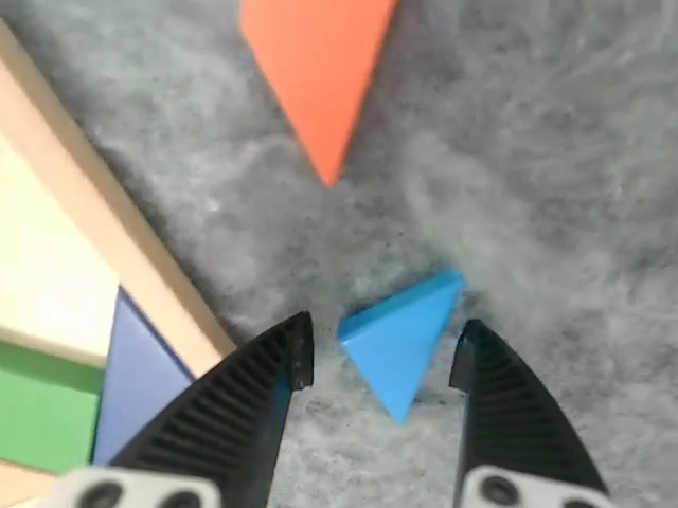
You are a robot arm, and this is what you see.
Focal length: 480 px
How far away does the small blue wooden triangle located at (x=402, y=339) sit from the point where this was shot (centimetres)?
11.8 centimetres

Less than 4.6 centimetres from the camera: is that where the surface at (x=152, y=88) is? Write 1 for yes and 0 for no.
0

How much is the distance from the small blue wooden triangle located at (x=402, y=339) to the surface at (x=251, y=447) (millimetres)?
47 millimetres

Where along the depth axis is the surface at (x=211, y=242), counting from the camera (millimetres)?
116 millimetres

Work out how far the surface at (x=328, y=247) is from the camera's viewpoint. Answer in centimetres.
11.7 centimetres

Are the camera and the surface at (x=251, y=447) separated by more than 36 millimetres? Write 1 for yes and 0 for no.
1

